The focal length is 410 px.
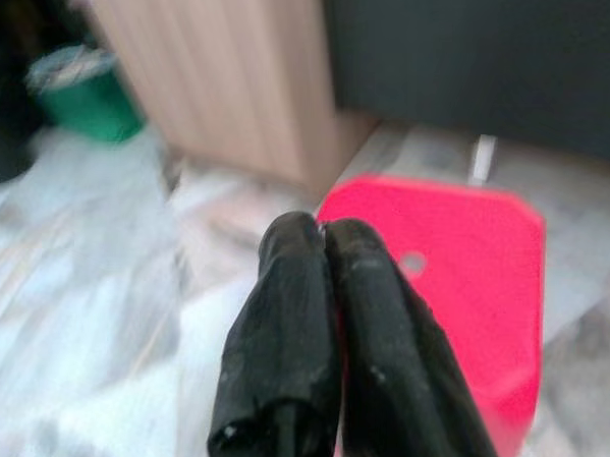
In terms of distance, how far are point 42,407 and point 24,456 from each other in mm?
95

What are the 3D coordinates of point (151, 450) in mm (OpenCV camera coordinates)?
(-307, 444, 812)

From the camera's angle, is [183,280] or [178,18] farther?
[183,280]

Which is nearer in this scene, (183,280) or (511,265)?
(511,265)

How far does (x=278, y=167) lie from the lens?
111.7 centimetres

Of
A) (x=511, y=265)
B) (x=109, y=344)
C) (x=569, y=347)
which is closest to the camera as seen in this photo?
(x=511, y=265)

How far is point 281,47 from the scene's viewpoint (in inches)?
32.53

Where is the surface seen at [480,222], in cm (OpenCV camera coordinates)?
(21.1, -0.7, 49.5)

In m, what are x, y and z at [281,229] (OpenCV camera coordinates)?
(-0.005, 0.000, 0.087)

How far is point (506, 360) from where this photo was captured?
1.246ft

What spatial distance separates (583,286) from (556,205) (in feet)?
0.769

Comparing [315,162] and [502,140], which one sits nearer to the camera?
[502,140]

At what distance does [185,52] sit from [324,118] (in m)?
0.367

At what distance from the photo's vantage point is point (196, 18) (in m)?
0.869

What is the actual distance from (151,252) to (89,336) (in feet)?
0.877

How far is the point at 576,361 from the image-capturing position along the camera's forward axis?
0.802m

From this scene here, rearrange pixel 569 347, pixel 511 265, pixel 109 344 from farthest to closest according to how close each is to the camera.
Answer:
pixel 109 344, pixel 569 347, pixel 511 265

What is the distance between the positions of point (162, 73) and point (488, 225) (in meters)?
0.925

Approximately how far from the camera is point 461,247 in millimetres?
473

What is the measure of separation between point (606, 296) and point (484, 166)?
407 millimetres

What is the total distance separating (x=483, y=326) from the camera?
1.327 feet

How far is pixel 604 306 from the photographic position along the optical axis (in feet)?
2.809

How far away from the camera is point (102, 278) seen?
44.36 inches
